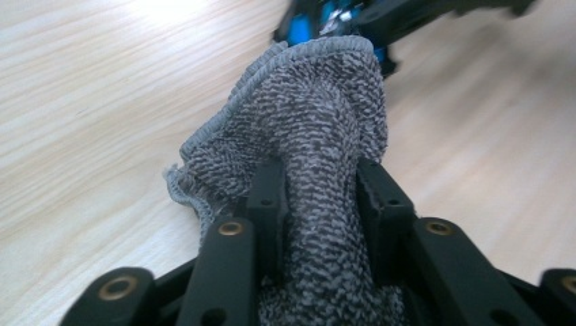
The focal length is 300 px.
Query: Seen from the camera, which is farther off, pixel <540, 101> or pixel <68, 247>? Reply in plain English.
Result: Of pixel <540, 101> and pixel <68, 247>, the one farther from the camera is pixel <540, 101>.
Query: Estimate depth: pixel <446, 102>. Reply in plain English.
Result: Seen from the camera, pixel <446, 102> lies at a depth of 19.0 cm.
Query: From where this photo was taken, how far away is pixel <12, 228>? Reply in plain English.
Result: Pixel <12, 228> is at a depth of 13.2 cm.
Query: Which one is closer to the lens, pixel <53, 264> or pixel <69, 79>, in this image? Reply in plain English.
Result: Of pixel <53, 264> and pixel <69, 79>, nearest the camera position is pixel <53, 264>.
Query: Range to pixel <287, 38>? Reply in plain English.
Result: Pixel <287, 38> appears at a camera distance of 15.5 cm.
